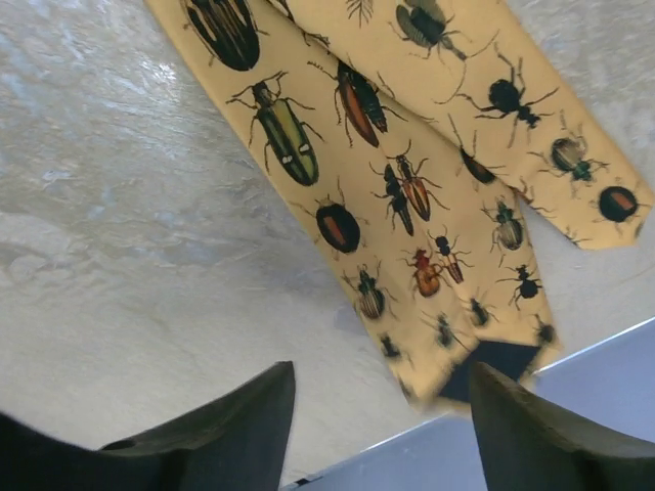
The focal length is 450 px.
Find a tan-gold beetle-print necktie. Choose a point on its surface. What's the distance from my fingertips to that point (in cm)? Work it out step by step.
Where the fingertips would meet: pixel (381, 361), depth ≈ 14.6 cm
Tan-gold beetle-print necktie: pixel (403, 112), depth ≈ 12.9 cm
Forward = object depth − fingertip depth = 12.9 − 14.6 = -1.7 cm
Right of the fingertips ≈ 0.7 cm
Down from the fingertips ≈ -7.6 cm
Total distance = √(forward² + right² + down²) = √((-1.7)² + 0.7² + (-7.6)²) = 7.8 cm
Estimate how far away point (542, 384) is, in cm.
28.4
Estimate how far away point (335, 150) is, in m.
0.130
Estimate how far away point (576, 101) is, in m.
0.138
